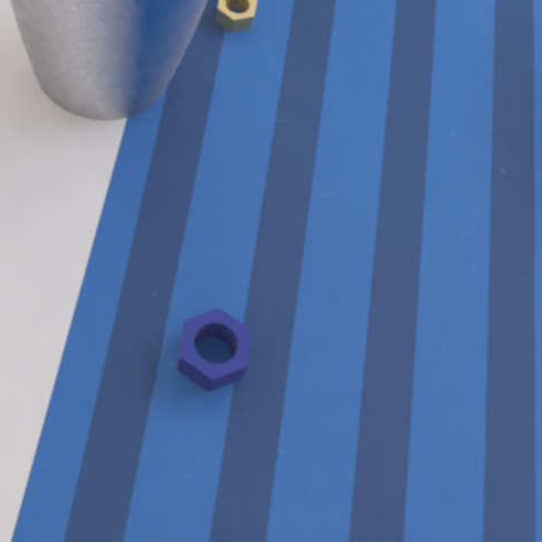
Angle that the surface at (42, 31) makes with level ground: 83°
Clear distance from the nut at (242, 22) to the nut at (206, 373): 11.1 cm
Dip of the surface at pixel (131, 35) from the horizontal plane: 84°
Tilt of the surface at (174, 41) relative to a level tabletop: 82°
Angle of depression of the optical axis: 60°
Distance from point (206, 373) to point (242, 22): 13.3 cm
